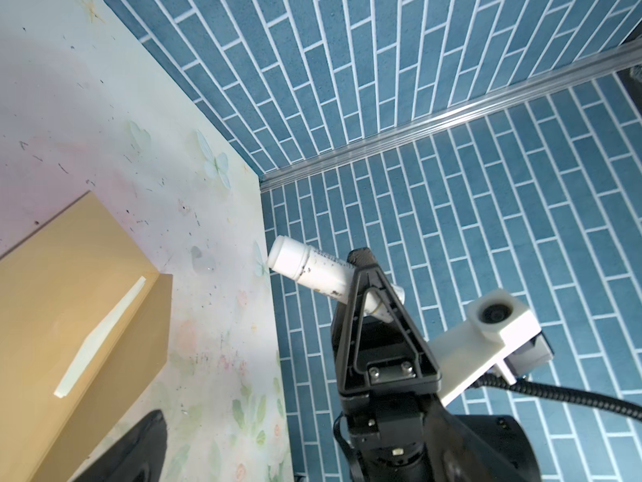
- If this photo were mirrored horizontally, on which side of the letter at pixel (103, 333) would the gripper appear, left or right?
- Left
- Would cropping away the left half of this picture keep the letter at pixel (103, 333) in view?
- No
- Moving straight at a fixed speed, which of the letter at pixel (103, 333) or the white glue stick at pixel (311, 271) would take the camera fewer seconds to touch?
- The white glue stick
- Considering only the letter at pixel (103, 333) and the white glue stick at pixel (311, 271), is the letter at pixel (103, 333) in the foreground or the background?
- The background
